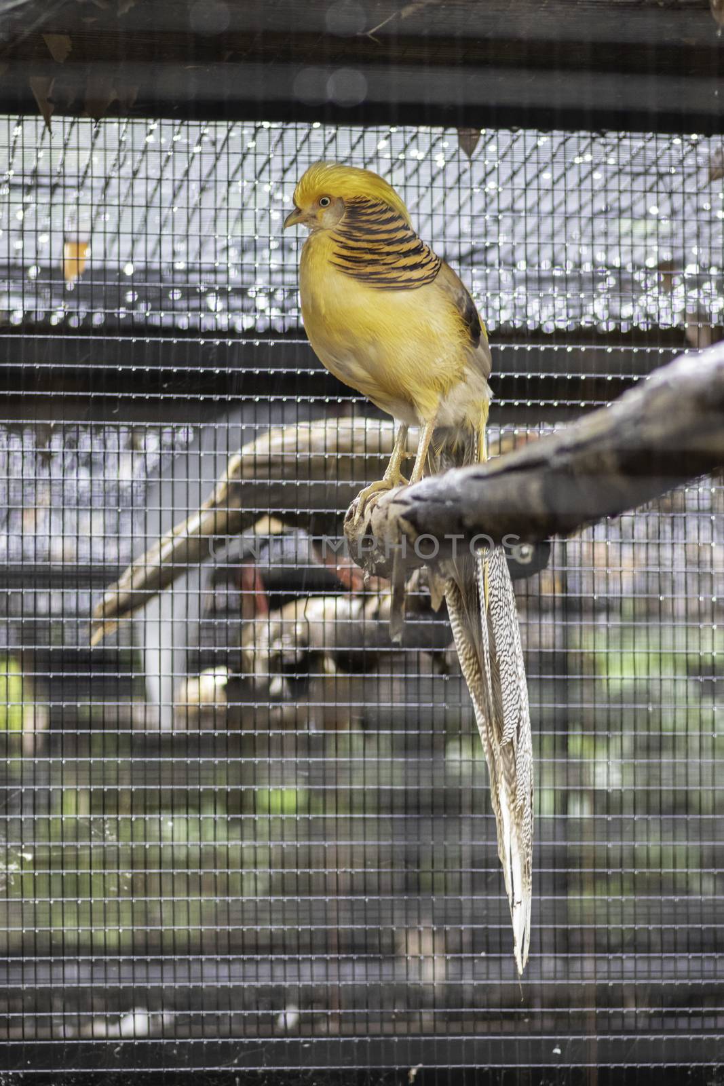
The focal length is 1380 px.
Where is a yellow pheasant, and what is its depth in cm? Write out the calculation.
Location: (447, 401)
Opposite edges: (349, 167), (523, 966)
Size in pixels = √((523 - 349)² + (966 - 167)²) = 818 px
Actual size ≈ 85.0 cm
Distance from the camera = focal length · actual size / size in pixels = 1380 · 85.0 / 818 = 143.4 cm
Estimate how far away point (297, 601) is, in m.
2.18
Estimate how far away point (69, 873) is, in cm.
214.3
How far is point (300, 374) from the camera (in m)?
2.14
